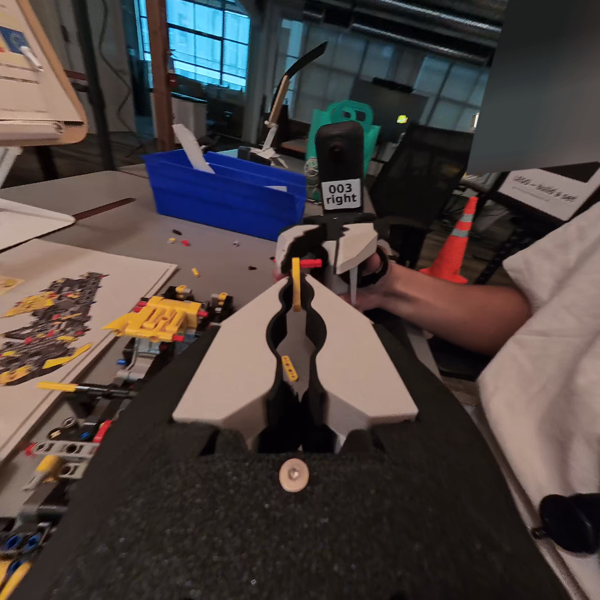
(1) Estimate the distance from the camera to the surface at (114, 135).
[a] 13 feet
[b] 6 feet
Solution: a
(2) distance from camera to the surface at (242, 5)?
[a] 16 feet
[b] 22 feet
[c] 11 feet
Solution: a
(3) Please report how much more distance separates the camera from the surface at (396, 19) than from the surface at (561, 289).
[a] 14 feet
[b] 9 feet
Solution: a
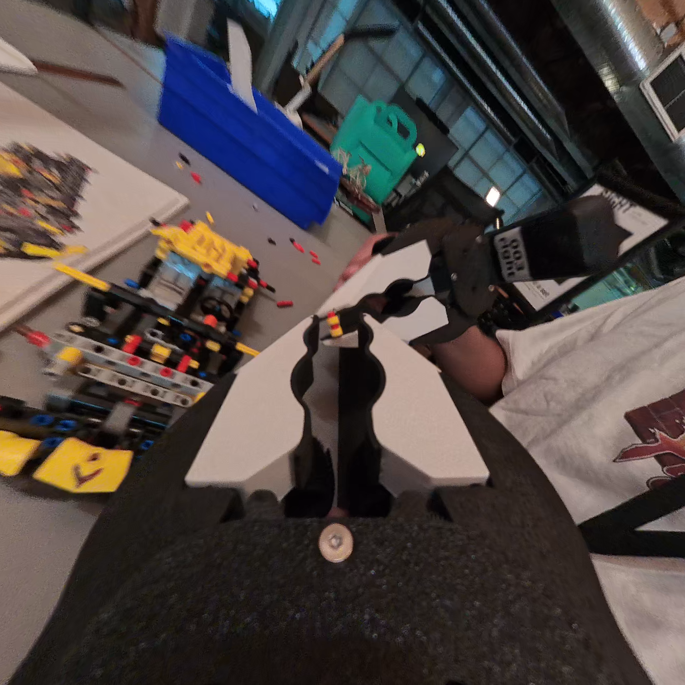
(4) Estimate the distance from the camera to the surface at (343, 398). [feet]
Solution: 1 foot.
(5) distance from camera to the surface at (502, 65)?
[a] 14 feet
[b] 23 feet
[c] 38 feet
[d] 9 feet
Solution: a
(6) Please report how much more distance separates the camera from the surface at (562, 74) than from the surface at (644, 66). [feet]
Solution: 4 feet.
